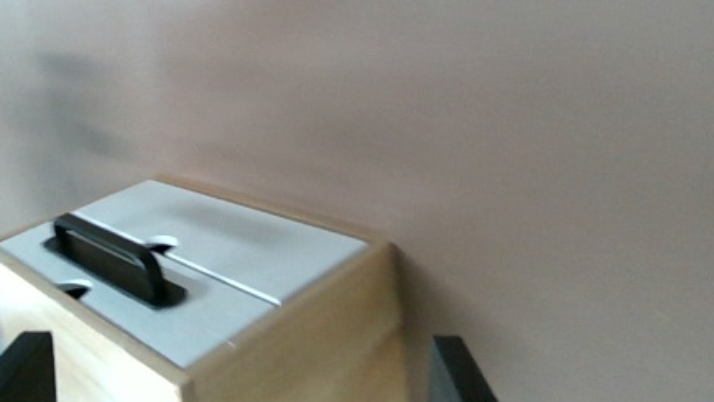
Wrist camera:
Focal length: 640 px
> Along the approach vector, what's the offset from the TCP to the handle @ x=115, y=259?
Close to 0.32 m.
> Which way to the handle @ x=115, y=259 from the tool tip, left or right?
Left!
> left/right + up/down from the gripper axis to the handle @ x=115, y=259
Move 0.12 m to the left and 0.09 m down.
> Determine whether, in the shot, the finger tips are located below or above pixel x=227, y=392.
In the shot, the finger tips are above pixel x=227, y=392.
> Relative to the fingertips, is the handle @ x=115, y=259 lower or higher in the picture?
In the picture, the handle @ x=115, y=259 appears higher than the fingertips.
